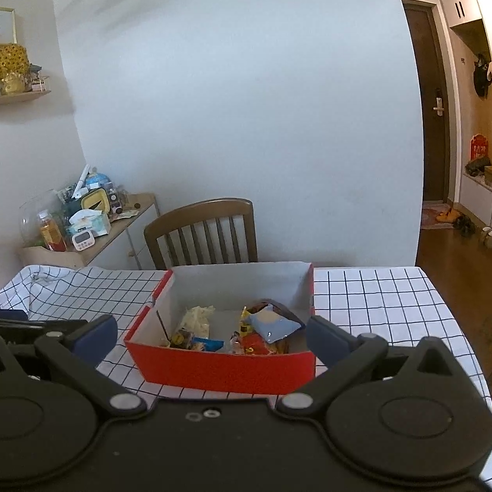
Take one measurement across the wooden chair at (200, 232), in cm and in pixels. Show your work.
Physical size ~ 45.6 cm
Edges: (144, 237), (255, 229)
Size in pixels = sqrt((255 - 144)**2 + (237 - 229)**2) = 111 px
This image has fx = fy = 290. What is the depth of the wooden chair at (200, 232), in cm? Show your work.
Distance = focal length * physical size / size in pixels = 290 * 45.6 / 111 = 119.1 cm
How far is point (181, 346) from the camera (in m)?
0.47
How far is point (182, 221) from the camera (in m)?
1.17
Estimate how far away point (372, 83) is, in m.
0.92
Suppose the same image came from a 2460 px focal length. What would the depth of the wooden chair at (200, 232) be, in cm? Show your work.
Distance = focal length * physical size / size in pixels = 2460 * 45.6 / 111 = 1010.6 cm
